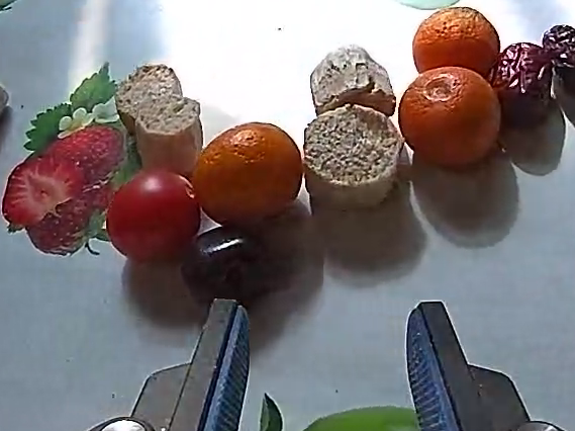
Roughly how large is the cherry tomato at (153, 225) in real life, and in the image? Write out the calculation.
Physical span ≈ 3.0 cm
Endpoints: (150, 168), (155, 263)
Apparent span = √((155 − 150)² + (263 − 168)²) = 95 px
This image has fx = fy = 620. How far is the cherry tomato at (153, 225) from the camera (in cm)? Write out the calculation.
Distance = focal length × physical span ÷ apparent span = 620 × 3.0 ÷ 95 = 19.6 cm
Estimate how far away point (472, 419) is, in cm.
8.2
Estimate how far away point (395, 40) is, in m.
0.247
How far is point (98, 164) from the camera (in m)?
0.235
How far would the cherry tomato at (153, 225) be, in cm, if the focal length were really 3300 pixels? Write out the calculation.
Distance = focal length × physical span ÷ apparent span = 3300 × 3.0 ÷ 95 = 104.2 cm
